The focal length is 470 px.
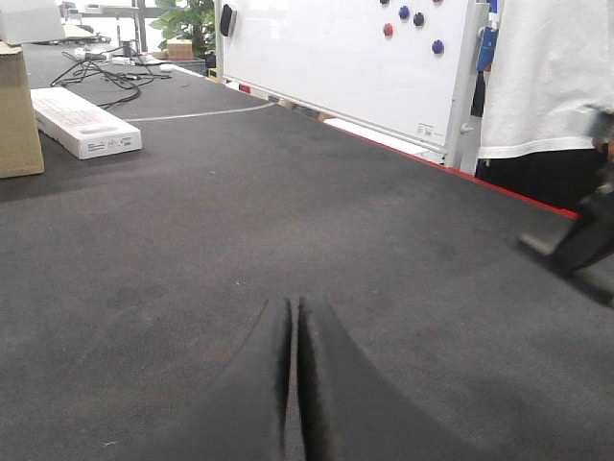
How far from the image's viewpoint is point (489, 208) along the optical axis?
0.87 meters

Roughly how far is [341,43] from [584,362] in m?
1.03

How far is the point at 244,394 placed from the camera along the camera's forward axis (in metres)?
0.07

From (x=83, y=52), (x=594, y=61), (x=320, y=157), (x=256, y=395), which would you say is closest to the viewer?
(x=256, y=395)

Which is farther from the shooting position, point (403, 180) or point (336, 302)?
point (403, 180)

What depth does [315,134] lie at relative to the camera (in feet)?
4.18

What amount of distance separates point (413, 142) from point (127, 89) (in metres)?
1.08

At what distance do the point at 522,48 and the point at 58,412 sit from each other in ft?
2.77

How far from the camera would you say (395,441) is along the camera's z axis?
6.1 centimetres

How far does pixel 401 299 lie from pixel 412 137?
659 mm

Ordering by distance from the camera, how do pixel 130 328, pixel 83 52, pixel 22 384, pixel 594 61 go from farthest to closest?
1. pixel 83 52
2. pixel 594 61
3. pixel 130 328
4. pixel 22 384

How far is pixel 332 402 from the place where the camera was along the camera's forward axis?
7.3 cm

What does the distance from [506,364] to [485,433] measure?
0.10m

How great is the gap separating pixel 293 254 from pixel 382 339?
0.685 ft

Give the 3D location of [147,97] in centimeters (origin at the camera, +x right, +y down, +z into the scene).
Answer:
(-50.1, -37.6, 160.5)

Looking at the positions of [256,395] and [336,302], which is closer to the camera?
[256,395]

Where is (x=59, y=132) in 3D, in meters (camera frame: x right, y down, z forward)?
(-0.539, -0.175, 1.087)

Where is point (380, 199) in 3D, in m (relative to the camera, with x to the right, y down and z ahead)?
(0.159, -0.019, 0.891)

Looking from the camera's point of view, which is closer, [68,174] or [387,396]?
[387,396]

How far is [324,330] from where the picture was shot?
0.10 meters

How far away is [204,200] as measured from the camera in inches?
33.64

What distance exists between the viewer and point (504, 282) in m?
0.65

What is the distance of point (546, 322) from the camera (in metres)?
0.57
